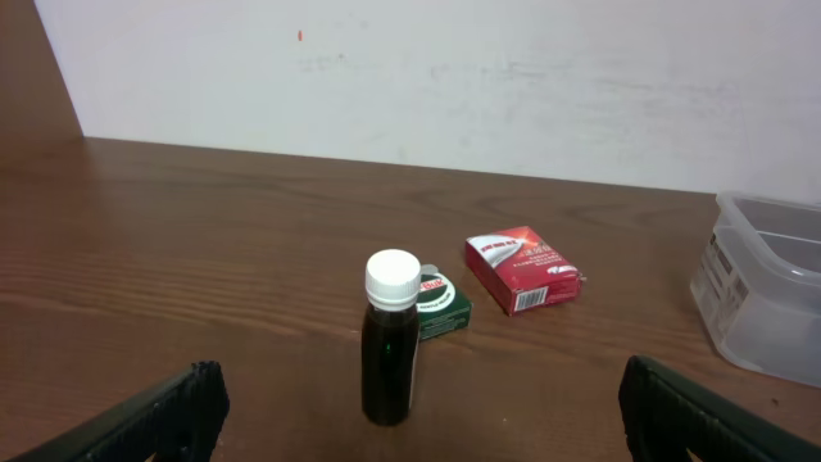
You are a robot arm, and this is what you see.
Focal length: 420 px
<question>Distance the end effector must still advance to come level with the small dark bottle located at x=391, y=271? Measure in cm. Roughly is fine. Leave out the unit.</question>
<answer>11</answer>
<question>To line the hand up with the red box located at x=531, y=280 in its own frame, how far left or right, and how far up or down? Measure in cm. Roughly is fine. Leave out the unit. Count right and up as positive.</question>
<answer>(10, -12)</answer>
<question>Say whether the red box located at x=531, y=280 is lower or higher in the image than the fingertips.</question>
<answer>higher</answer>
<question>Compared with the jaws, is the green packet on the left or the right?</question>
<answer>right</answer>
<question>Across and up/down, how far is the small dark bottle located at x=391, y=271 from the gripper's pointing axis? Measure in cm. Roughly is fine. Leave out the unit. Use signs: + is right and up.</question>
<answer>(-1, -4)</answer>
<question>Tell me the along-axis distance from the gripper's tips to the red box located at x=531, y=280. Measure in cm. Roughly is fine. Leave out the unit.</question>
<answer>22</answer>
